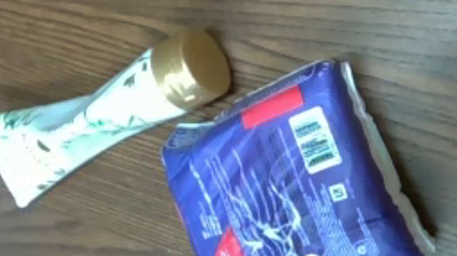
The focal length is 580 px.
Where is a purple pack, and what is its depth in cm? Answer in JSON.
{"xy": [309, 238], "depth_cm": 31.4}
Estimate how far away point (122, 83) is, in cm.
36.2
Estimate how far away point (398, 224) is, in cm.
31.1
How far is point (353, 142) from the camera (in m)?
0.31
